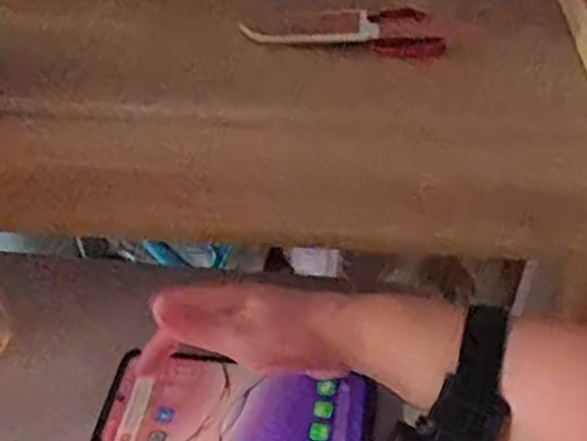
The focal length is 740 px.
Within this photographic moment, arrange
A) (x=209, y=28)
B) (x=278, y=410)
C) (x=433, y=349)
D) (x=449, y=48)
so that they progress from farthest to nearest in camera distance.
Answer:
(x=209, y=28) → (x=449, y=48) → (x=278, y=410) → (x=433, y=349)

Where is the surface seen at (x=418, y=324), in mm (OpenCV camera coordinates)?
(68, 57, 400)

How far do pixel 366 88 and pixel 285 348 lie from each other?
0.30 metres

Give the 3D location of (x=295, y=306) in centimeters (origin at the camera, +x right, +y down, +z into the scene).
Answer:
(0.1, 4.8, 40.9)

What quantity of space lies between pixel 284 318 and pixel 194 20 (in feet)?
1.71

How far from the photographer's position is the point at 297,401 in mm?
448

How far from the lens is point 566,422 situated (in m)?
0.36

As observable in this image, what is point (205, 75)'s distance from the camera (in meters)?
0.85

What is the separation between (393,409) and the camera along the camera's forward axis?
421mm

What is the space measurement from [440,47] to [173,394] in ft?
1.16

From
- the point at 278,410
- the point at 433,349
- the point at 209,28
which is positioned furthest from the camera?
the point at 209,28

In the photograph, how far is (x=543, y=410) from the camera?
1.204ft

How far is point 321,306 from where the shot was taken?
16.05 inches

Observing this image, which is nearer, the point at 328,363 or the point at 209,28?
the point at 328,363

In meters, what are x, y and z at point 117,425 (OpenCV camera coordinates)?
(-0.106, 0.123, 0.442)

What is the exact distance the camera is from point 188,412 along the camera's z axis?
1.467ft

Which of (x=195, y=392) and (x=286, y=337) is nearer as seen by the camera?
(x=286, y=337)

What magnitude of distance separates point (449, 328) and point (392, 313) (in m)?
0.03

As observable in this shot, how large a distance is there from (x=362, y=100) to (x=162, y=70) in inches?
12.78

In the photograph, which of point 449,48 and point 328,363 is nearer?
point 328,363

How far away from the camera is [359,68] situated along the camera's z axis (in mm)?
625

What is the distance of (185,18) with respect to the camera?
0.83 m

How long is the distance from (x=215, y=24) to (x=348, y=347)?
0.51 metres
